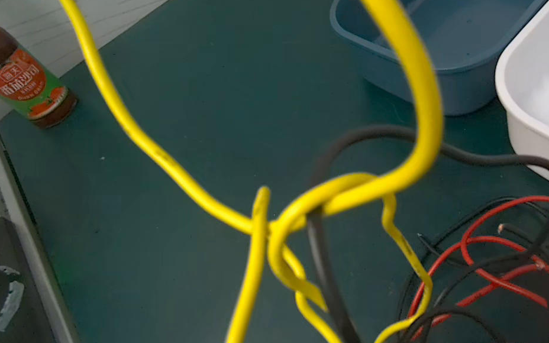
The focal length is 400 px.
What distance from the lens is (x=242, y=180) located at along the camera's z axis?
366 mm

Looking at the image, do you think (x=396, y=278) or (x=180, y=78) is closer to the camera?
(x=396, y=278)

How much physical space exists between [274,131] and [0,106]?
0.425 meters

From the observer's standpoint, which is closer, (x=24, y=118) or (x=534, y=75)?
(x=534, y=75)

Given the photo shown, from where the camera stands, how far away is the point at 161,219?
38.3cm

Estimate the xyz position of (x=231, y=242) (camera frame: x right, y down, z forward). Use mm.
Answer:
(-29, 51, 334)

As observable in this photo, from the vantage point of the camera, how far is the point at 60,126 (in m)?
0.539

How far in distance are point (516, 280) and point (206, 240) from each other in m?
0.234

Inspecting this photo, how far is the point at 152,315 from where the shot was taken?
33.1 cm

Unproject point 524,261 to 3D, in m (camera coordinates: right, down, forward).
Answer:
(0.156, 0.054, 0.225)

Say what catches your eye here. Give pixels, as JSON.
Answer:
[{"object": "cables", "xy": [427, 94]}]

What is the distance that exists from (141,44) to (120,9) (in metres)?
0.099

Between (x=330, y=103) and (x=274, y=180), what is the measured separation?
0.288 ft

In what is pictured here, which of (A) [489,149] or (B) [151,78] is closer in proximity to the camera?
(A) [489,149]

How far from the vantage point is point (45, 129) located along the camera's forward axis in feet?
1.792

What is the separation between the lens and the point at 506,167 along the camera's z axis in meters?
0.261

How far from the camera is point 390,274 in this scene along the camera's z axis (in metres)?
0.262

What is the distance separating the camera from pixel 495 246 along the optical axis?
23.8 centimetres
